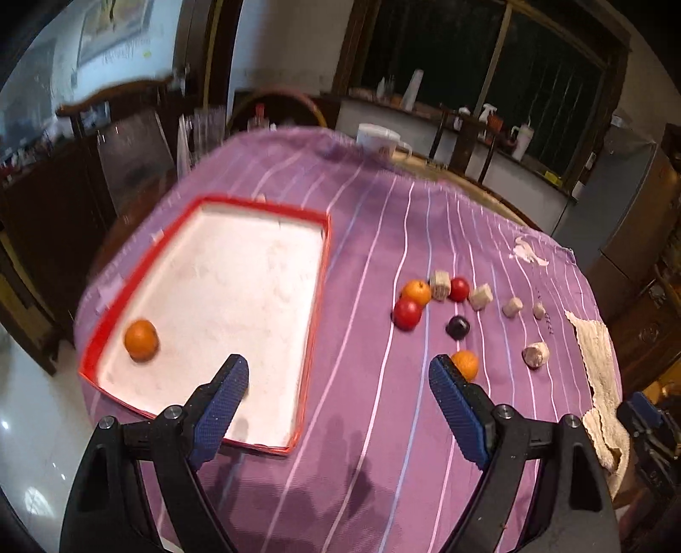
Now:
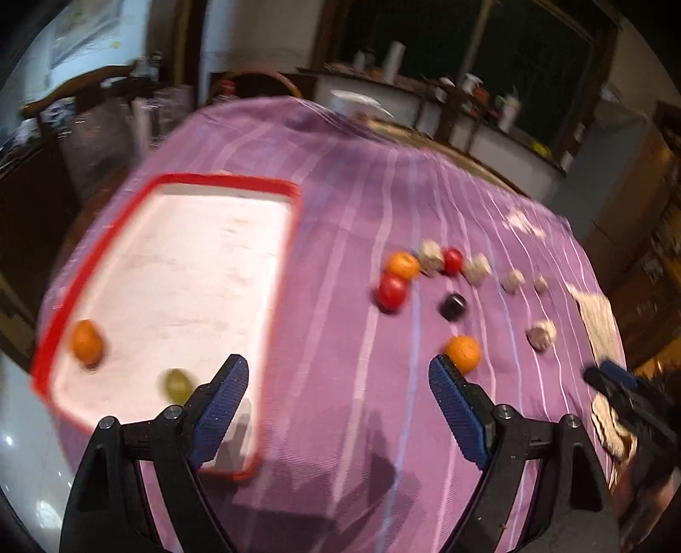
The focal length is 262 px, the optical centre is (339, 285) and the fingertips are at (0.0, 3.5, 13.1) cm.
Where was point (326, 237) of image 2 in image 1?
[351, 263]
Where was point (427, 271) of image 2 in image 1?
[438, 297]
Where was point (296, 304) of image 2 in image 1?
[326, 319]
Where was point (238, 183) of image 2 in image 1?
[276, 208]
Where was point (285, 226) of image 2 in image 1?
[319, 251]
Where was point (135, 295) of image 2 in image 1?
[185, 301]
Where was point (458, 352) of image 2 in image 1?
[459, 363]
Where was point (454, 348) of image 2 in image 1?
[456, 360]
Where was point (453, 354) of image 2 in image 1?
[455, 362]
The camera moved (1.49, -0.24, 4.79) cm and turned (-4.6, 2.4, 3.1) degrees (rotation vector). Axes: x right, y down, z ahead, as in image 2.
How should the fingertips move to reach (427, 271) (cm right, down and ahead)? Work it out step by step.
Same point in image 1: (438, 297)
Lens distortion: small
Corrected for the turn = (438, 297) rotated by (4.6, -2.4, -3.1) degrees = (426, 271)
Parallax in x = 426 - 427 = -1 px, too small to triangulate
Depth ≈ 27.7 cm
Right of the camera ≈ 9.8 cm
Down from the camera ≈ -1.6 cm
Offset = (right, down, depth) - fingertips = (9.8, -1.6, 27.7) - (0.0, 3.5, 13.1) = (9.8, -5.1, 14.6) cm
Between the fingers? no
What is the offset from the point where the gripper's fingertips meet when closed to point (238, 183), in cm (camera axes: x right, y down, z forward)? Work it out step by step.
Same point in image 1: (276, 208)
Lens distortion: too large to triangulate
Depth ≈ 28.8 cm
Right of the camera ≈ -12.3 cm
Down from the camera ≈ -12.6 cm
Offset = (right, down, depth) - fingertips = (-12.3, -12.6, 28.8) - (0.0, 3.5, 13.1) = (-12.3, -16.1, 15.7) cm
Between the fingers? no
